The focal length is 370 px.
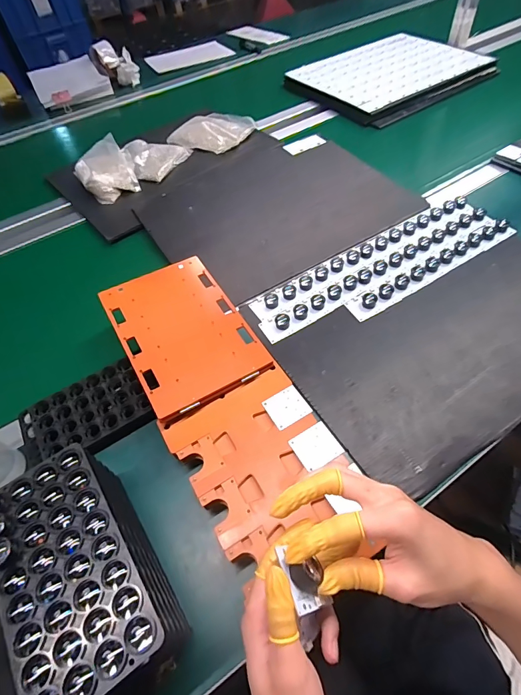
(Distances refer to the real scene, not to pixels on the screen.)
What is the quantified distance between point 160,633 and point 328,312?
0.437m

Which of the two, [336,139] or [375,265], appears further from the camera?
[336,139]

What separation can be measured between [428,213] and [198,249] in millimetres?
424

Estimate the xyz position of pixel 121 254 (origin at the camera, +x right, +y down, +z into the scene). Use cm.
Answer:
(-26.1, -17.5, 69.8)

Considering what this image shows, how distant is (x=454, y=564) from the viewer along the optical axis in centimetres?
26.0

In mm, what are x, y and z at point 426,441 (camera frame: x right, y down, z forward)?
(199, 113, 444)

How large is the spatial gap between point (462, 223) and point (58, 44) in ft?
7.519

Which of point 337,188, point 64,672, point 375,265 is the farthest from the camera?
point 337,188

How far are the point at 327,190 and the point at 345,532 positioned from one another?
0.627m

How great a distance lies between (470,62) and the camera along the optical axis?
3.322 ft

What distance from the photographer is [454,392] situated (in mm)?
484

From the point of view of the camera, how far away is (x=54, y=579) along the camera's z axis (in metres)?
0.305

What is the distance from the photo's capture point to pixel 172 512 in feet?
1.405

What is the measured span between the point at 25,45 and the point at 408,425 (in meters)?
2.472

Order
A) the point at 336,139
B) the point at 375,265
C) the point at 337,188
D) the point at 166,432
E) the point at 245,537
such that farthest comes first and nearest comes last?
the point at 336,139
the point at 337,188
the point at 375,265
the point at 166,432
the point at 245,537

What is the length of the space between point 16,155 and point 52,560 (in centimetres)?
125.8

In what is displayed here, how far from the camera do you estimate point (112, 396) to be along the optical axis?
1.620 feet

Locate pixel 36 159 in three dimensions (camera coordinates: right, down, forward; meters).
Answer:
(-0.702, -0.589, 1.161)

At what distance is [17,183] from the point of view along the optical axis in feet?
3.852

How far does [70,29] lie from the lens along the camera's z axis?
1908 millimetres

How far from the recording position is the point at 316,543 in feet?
0.833

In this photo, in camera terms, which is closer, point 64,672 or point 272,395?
point 64,672

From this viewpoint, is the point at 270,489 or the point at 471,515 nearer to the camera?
the point at 270,489
